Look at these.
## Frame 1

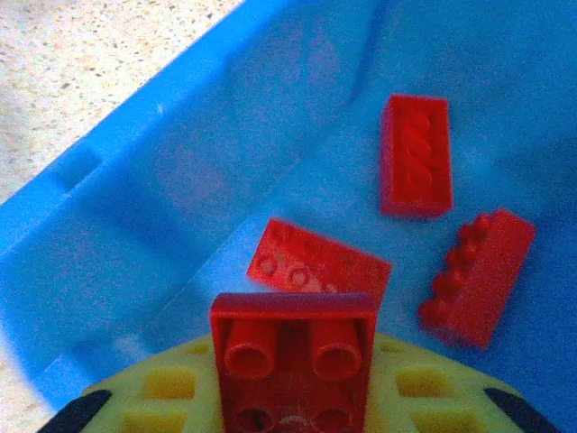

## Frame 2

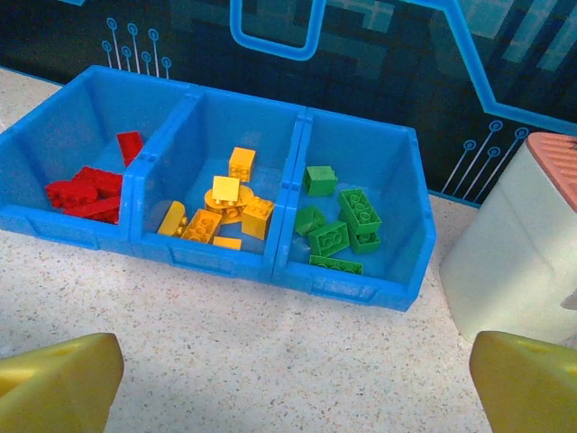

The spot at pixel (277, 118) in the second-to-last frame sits 14.9 cm from the camera.
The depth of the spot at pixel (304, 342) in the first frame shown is 7.1 cm.
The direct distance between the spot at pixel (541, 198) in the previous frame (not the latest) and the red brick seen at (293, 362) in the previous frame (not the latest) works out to 19.1 cm.
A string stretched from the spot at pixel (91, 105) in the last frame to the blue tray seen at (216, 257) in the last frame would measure 30.6 cm.
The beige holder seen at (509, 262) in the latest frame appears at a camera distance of 32.8 cm.
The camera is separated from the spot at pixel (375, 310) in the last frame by 41.1 cm.
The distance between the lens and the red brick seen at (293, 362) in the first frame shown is 7.2 cm.
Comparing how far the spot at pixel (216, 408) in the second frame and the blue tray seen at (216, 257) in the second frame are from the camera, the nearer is the spot at pixel (216, 408) in the second frame.
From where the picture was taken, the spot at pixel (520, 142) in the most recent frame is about 50.7 cm away.
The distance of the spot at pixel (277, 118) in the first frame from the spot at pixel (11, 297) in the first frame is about 10.8 cm.
